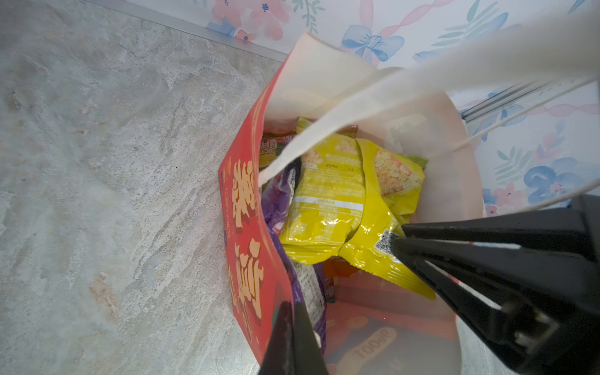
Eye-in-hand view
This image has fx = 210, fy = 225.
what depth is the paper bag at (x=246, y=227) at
I'd say 137 mm.
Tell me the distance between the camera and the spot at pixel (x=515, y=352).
112 mm.
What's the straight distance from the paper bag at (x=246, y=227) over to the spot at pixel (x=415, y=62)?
Straight line: 604 mm.
